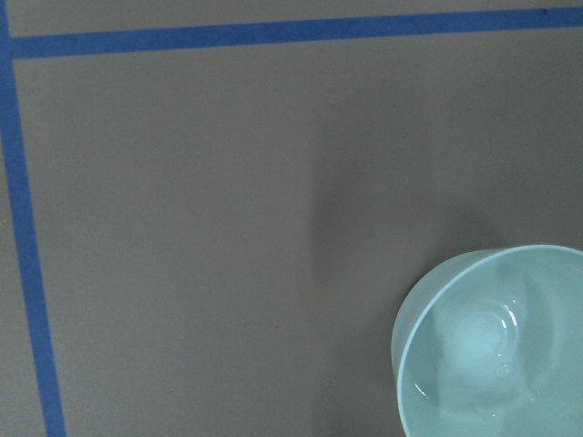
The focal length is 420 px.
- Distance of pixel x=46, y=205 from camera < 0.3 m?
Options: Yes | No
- Yes
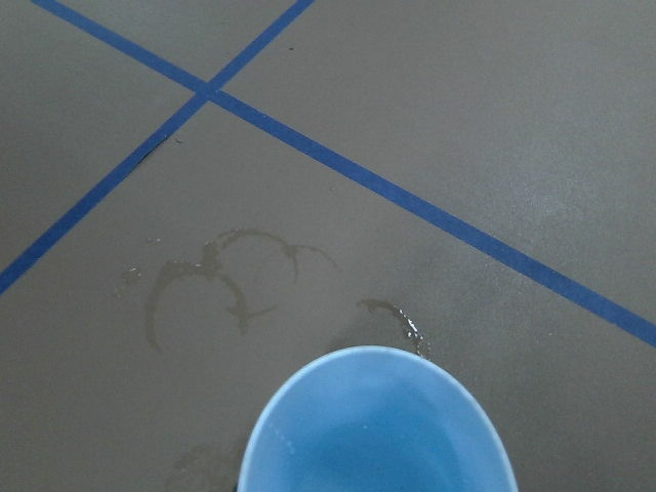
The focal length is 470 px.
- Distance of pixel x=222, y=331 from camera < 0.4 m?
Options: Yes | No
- Yes
